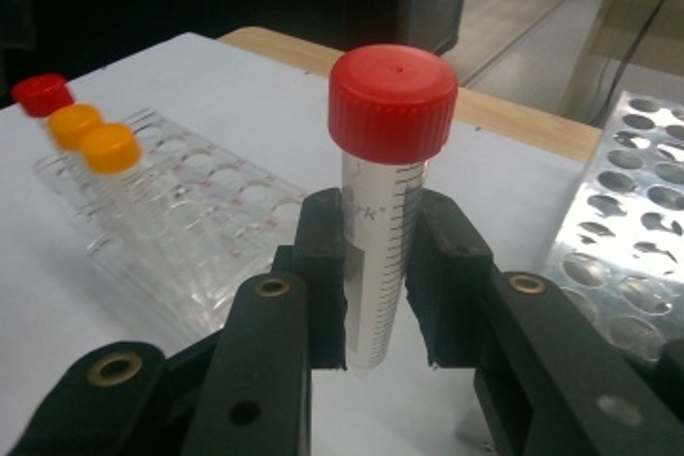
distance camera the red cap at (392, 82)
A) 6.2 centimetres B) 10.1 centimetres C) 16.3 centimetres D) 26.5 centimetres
A)
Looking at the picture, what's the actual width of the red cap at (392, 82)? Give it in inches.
0.8 inches.
